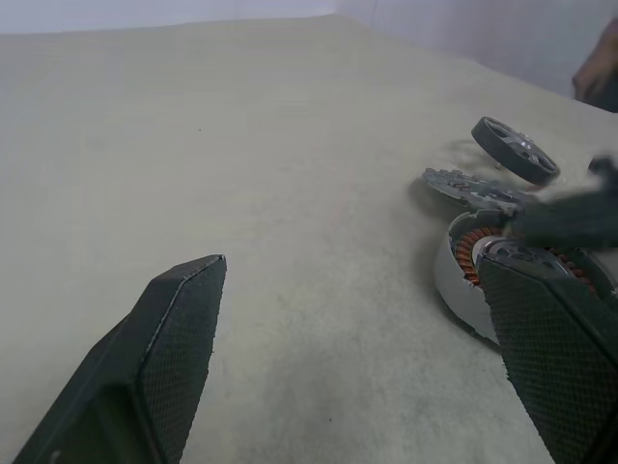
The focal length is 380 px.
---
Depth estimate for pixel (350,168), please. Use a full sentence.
Seen from the camera, pixel (350,168) lies at a depth of 27.9 centimeters.
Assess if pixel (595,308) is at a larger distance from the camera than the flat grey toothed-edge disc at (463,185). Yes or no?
no
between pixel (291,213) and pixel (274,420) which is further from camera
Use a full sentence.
Given pixel (291,213) and pixel (274,420), the farther one from the lens is pixel (291,213).
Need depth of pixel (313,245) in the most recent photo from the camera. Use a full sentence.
Along the camera's viewing axis, pixel (313,245) in the most recent photo is 21.1 centimeters out.
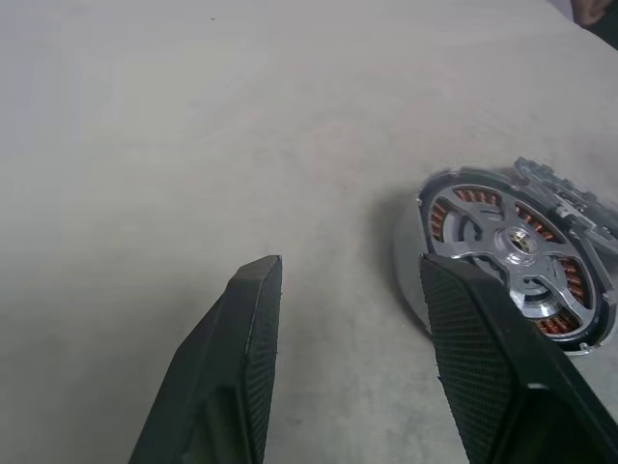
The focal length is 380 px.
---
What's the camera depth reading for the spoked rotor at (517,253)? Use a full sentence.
The distance from the camera to the spoked rotor at (517,253) is 15.8 centimeters.
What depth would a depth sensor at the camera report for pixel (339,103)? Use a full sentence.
In this image, the depth of pixel (339,103) is roughly 24.3 centimeters.
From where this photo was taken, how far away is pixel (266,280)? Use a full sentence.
Seen from the camera, pixel (266,280) lies at a depth of 8.3 centimeters.
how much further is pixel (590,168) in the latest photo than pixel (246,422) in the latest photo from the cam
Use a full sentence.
Subtracting the depth of pixel (246,422) in the latest photo from that of pixel (590,168) in the latest photo gives 20.6 centimeters.
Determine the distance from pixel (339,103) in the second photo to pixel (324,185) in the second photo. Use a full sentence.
As the crow flies, pixel (339,103) in the second photo to pixel (324,185) in the second photo is 7.8 centimeters.
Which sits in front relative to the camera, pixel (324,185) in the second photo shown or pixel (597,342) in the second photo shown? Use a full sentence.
Of pixel (324,185) in the second photo shown and pixel (597,342) in the second photo shown, the shallower in depth is pixel (597,342) in the second photo shown.
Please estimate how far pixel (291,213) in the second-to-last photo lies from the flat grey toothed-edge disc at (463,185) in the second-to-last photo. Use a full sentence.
From pixel (291,213) in the second-to-last photo to the flat grey toothed-edge disc at (463,185) in the second-to-last photo it is 12.0 centimeters.
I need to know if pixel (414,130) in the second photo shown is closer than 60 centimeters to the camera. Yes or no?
yes
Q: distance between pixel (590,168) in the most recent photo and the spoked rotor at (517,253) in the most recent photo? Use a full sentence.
Pixel (590,168) in the most recent photo and the spoked rotor at (517,253) in the most recent photo sit about 16.9 centimeters from each other.
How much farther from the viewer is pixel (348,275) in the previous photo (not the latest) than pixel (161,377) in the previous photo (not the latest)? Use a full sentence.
Behind pixel (161,377) in the previous photo (not the latest), at a greater camera distance, sits pixel (348,275) in the previous photo (not the latest), by 13.3 centimeters.
